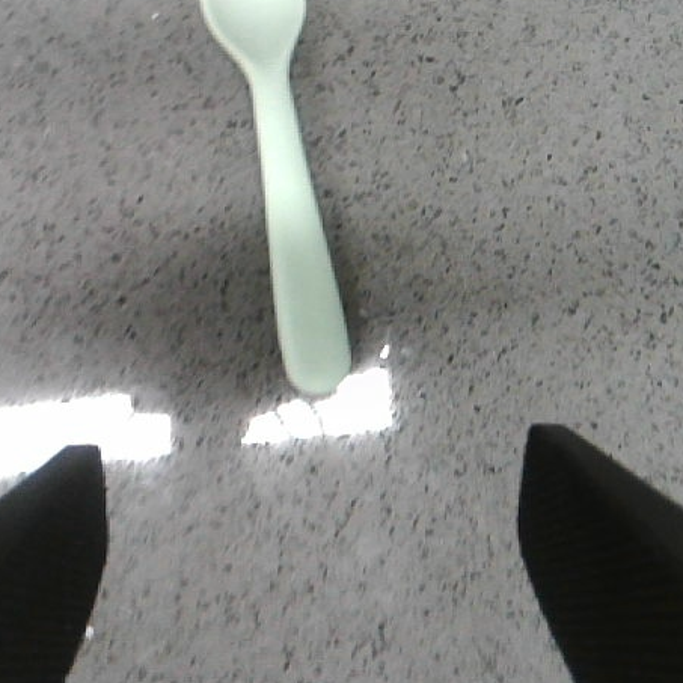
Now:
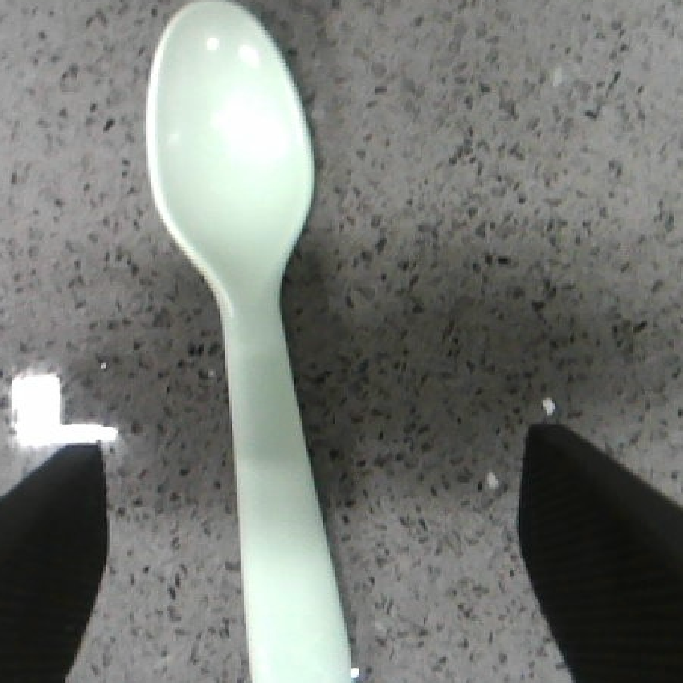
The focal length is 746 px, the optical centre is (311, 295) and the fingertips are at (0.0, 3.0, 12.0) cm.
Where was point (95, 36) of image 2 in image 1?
out of view
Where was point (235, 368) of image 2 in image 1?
[263, 123]
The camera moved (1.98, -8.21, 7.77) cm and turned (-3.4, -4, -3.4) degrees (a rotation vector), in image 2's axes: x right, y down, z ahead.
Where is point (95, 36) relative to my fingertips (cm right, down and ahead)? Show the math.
In image 1: out of view, so can't triangulate
Estimated depth ≈ 15.3 cm
Right of the camera = (x - centre x) · depth / focal length = (95 - 311) · 15.3 / 746 = -4.4 cm
Down from the camera = (y - centre y) · depth / focal length = (36 - 295) · 15.3 / 746 = -5.3 cm
Offset = (right, down, depth) - fingertips = (-4.4, -5.3, 15.3) - (0.0, 3.0, 12.0) = (-4.4, -8.3, 3.3) cm
Between the fingers? no
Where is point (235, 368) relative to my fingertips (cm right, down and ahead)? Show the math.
In image 1: (263, 123)
Lens distortion: small
Corrected for the turn = (263, 123) rotated by (3.4, 4, 3.4) degrees = (327, 75)
Shift in y = 75 - 368 = -293 px
Pixels from centre = 75 - 295 = -220 px
Depth = (focal length · move down - pixels from centre · move ahead) / shift = (746 · (-8.21) - (-220) · 7.77) / (-293) = (-6124.66 - (-1709.4)) / (-293) = -4415.26 / (-293) = 15.1 cm
Right of the camera = (x - centre x) · depth / focal length = (235 - 311) · 15.1 / 746 = -1.5 cm
Down from the camera = (y - centre y) · depth / focal length = (368 - 295) · 15.1 / 746 = 1.5 cm
Offset = (right, down, depth) - fingertips = (-1.5, 1.5, 15.1) - (0.0, 3.0, 12.0) = (-1.5, -1.5, 3.1) cm
Between the fingers? no
